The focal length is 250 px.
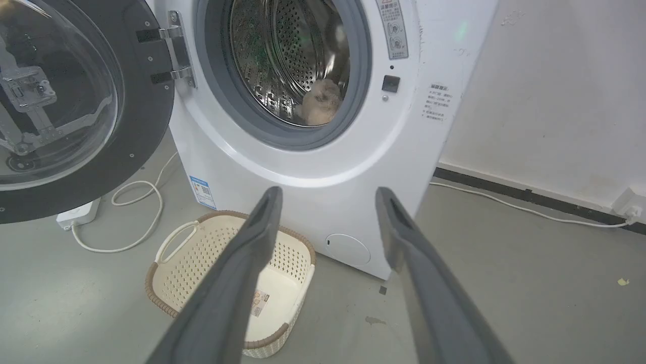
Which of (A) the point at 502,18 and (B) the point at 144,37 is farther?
(A) the point at 502,18

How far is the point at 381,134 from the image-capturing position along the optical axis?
16.13 inches

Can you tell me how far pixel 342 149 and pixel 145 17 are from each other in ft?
1.346

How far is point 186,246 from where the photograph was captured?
0.548 metres

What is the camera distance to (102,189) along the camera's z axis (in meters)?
0.469

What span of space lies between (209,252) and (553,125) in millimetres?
1057

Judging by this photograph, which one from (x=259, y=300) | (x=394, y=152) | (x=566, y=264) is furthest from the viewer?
(x=566, y=264)

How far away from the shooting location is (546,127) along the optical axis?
73.4 centimetres

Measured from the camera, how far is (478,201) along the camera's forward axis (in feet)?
2.909

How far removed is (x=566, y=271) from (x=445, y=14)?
2.688 feet

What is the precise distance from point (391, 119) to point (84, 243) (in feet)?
2.935

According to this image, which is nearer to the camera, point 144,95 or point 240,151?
point 144,95

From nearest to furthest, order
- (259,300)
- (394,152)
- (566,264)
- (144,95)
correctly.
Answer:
(394,152) < (144,95) < (259,300) < (566,264)

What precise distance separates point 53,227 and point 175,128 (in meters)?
0.553

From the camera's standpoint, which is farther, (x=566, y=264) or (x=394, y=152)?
(x=566, y=264)

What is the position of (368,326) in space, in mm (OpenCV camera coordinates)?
(107, 332, 553)

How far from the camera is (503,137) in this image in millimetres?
801

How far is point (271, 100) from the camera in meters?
0.770

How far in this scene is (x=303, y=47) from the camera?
76.6 cm

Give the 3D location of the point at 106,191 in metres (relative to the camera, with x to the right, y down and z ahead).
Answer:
(-0.428, 0.023, 0.480)

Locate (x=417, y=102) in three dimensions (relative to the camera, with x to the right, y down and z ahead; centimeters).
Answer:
(13.4, -10.8, 34.1)

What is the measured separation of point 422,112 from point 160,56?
18.67 inches

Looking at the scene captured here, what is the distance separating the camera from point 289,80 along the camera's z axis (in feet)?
2.782
